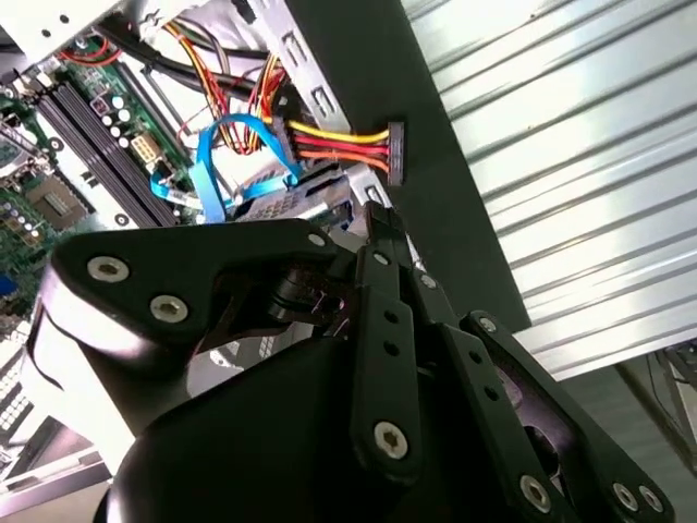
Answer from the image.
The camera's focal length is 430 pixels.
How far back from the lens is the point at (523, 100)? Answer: 336 mm.
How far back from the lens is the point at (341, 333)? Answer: 96 mm.
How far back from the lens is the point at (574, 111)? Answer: 339 mm.
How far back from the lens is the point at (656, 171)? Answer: 364 mm.
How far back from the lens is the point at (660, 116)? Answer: 340 mm.
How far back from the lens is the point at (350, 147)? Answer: 174 mm.
